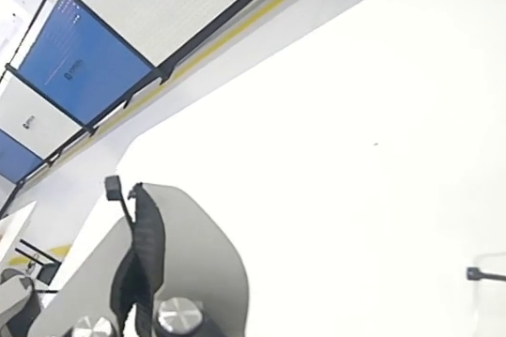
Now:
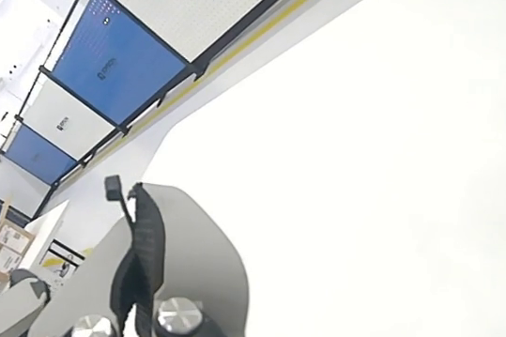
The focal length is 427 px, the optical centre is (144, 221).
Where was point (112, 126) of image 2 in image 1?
[79, 126]
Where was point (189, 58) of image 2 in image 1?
[154, 63]
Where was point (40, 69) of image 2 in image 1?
[6, 67]
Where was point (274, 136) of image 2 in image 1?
[224, 161]
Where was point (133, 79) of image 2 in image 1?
[100, 80]
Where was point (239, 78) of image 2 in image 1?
[201, 84]
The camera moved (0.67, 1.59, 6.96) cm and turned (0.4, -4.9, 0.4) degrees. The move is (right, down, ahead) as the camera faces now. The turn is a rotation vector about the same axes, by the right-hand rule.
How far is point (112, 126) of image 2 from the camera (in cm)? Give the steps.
Same point in image 1: (79, 126)
Lens distortion: small
With the camera's turn undone = (79, 126) rotated by (-0.4, 4.9, -0.4) degrees = (115, 130)
Disparity in y = 130 - 126 = 4 px, too small to triangulate
Depth ≈ 431.3 cm
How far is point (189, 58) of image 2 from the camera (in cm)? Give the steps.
Same point in image 1: (154, 63)
Lens distortion: small
With the camera's turn undone = (154, 63) rotated by (-0.4, 4.9, -0.4) degrees = (190, 65)
Disparity in y = 65 - 58 = 7 px, too small to triangulate
Depth ≈ 314.6 cm
